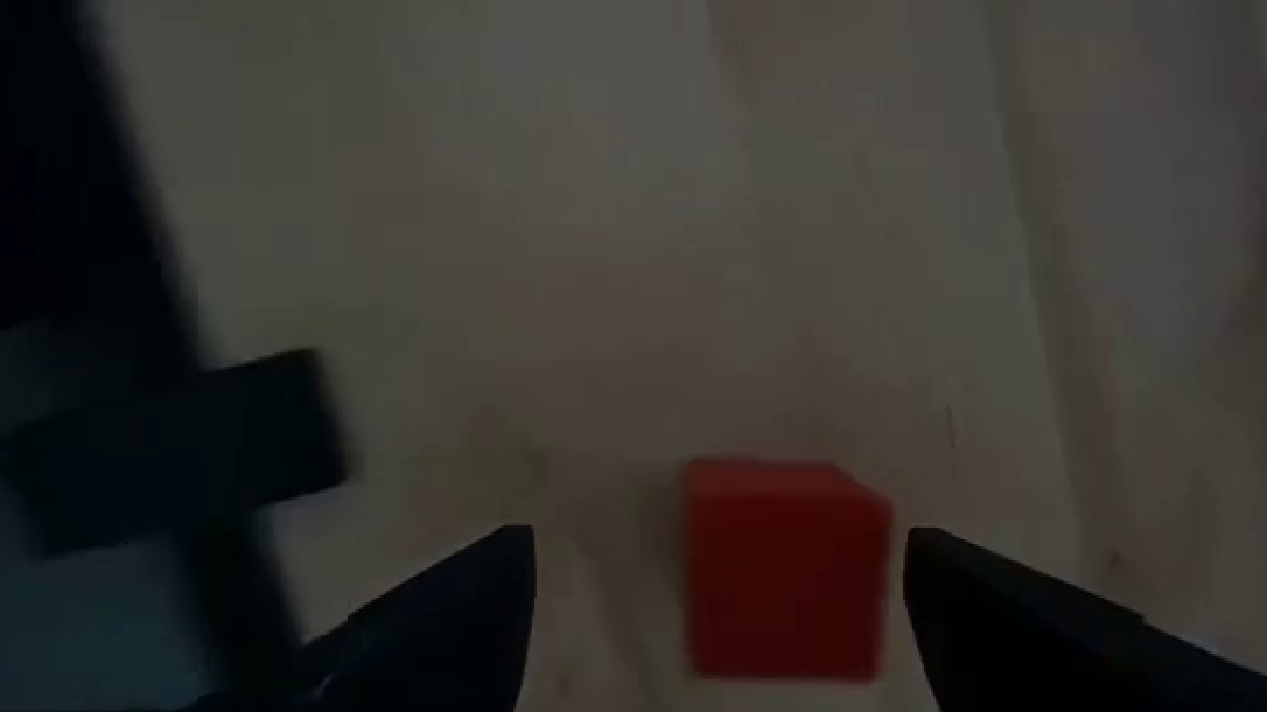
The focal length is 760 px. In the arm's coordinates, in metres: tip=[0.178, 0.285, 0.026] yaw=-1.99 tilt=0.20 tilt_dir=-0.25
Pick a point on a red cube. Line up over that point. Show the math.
Red cube: at (780, 568)
Spot straight below the gripper: (722, 528)
Offset right in the image: about 0.009 m
Offset up in the image: about -0.006 m
Image right, in the arm's axes = (cos(yaw), sin(yaw)) = (cos(-1.99), sin(-1.99)) = (-0.407, -0.913)
Image up, in the arm's axes = (-sin(yaw), cos(yaw)) = (0.913, -0.407)
Move = offset right * image right + offset up * image up = 0.009 * (-0.407, -0.913) + (-0.006) * (0.913, -0.407) = (-0.009, -0.006) m
New position = tip + move = (0.178, 0.285) + (-0.009, -0.006) = (0.169, 0.279) m
Length of the move = sqrt((-0.009)^2 + (-0.006)^2) = 0.011 m
Already lined up (within 0.02 m)? 0.011 < 0.02, so yes
